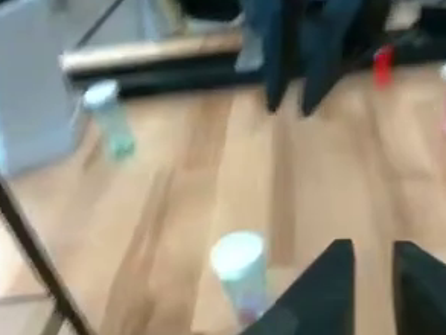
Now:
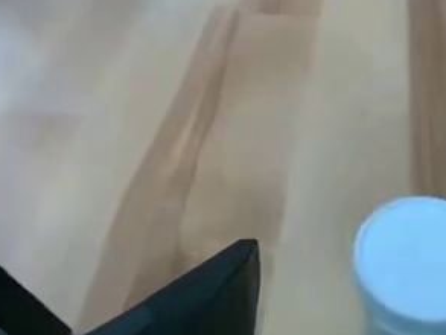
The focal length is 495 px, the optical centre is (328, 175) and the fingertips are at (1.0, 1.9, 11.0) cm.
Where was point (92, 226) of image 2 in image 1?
[98, 298]
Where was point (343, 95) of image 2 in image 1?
[233, 208]
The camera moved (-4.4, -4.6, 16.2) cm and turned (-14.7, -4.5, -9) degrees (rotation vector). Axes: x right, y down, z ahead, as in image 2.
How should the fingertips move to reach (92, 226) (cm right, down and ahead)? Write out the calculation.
In image 1: (98, 298)
Lens distortion: small
With the camera's turn undone = (98, 298) rotated by (14.7, 4.5, 9) degrees = (142, 135)
Disparity in y = 135 − 226 = -91 px
Pixels from centre = 135 − 175 = -40 px
Depth = (focal length × move down − pixels from centre × move ahead) ÷ disparity = (495 × (-4.6) − (-40) × 16.2) ÷ (-91) = (-2277 − (-648)) ÷ (-91) = -1629 ÷ (-91) = 17.9 cm
Right of the camera = (x − centre x) × depth ÷ focal length = (92 − 328) × 17.9 ÷ 495 = -8.5 cm
Down from the camera = (y − centre y) × depth ÷ focal length = (226 − 175) × 17.9 ÷ 495 = 1.8 cm
From the fingertips = (right, down, depth) − fingertips = (-8.5, 1.8, 17.9) − (1.0, 1.9, 11.0) = (-9.5, -0.1, 6.9) cm
Between the fingers? no
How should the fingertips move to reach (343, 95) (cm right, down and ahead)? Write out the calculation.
In image 1: (233, 208)
Lens distortion: small
With the camera's turn undone = (233, 208) rotated by (14.7, 4.5, 9) degrees = (277, 68)
Disparity in x = 277 − 343 = -66 px
Pixels from centre = 277 − 328 = -51 px
Depth = (focal length × move right − pixels from centre × move ahead) ÷ disparity = (495 × (-4.4) − (-51) × 16.2) ÷ (-66) = (-2178 − (-826.2)) ÷ (-66) = -1351.8 ÷ (-66) = 20.5 cm
Right of the camera = (x − centre x) × depth ÷ focal length = (343 − 328) × 20.5 ÷ 495 = 0.6 cm
Down from the camera = (y − centre y) × depth ÷ focal length = (95 − 175) × 20.5 ÷ 495 = -3.3 cm
From the fingertips = (right, down, depth) − fingertips = (0.6, -3.3, 20.5) − (1.0, 1.9, 11.0) = (-0.4, -5.2, 9.5) cm
Between the fingers? no
